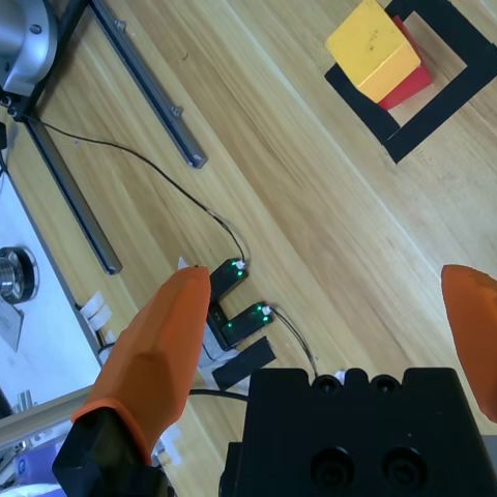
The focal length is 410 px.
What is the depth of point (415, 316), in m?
0.327
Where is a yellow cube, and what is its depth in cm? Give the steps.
Position in the image: (369, 47)
Edge pixels: (345, 21), (401, 82)
Size in the image = sqrt((401 - 345)**2 + (82 - 21)**2) = 83 px
True size ~ 5.2 cm
Distance = focal length * true size / size in the image = 410 * 5.2 / 83 = 25.7 cm
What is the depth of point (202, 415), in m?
0.455
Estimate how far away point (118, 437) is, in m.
0.083
